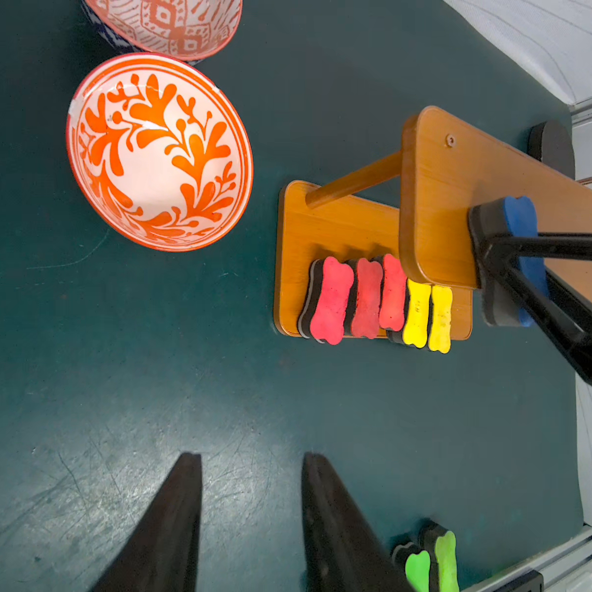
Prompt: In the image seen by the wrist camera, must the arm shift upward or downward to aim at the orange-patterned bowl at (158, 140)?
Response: up

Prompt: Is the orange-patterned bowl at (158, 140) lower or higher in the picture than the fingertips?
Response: higher

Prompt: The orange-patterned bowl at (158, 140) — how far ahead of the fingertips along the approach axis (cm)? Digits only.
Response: 19.8

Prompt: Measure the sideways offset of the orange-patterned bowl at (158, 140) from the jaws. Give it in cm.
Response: 6.9 to the left

